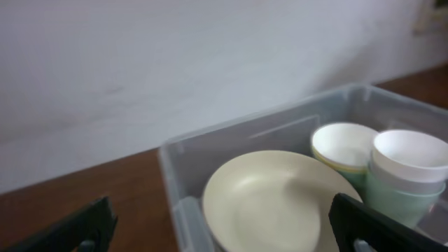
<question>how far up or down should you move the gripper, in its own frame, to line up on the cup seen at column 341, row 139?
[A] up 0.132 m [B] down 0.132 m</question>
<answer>[B] down 0.132 m</answer>
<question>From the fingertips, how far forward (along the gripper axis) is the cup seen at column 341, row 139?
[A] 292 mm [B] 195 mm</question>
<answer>[A] 292 mm</answer>
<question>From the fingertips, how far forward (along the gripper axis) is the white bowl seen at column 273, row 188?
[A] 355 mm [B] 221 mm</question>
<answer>[B] 221 mm</answer>
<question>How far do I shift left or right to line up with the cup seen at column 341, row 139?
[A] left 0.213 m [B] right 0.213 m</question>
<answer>[B] right 0.213 m</answer>
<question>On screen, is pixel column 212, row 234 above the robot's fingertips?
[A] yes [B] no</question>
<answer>[B] no</answer>
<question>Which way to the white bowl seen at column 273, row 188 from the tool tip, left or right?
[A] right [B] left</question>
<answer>[A] right</answer>
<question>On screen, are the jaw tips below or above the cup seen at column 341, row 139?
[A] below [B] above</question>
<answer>[A] below</answer>
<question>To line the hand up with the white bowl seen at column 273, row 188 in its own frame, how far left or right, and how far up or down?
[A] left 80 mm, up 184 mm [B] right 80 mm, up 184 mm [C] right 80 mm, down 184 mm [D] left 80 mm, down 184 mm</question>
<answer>[C] right 80 mm, down 184 mm</answer>
